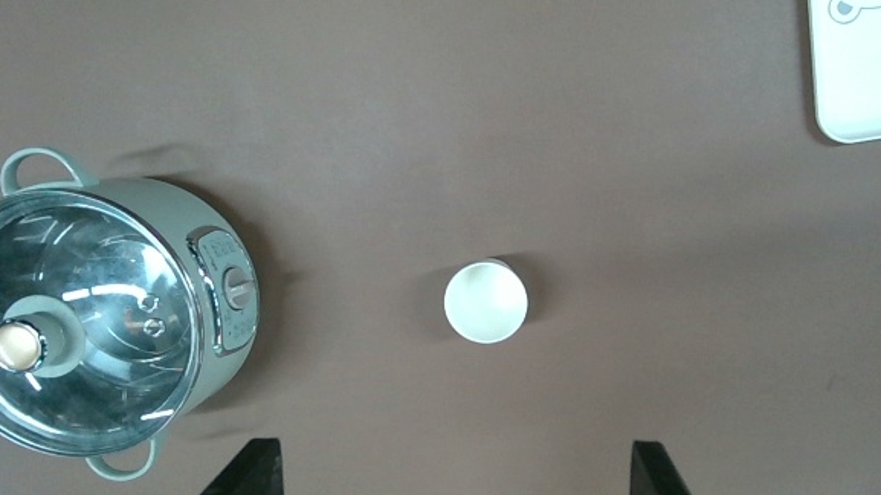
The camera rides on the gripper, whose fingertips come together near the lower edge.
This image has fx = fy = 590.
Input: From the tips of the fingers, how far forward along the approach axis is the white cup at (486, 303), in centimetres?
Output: The white cup at (486, 303) is 39.8 cm ahead.
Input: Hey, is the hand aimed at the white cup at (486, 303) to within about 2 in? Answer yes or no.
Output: yes
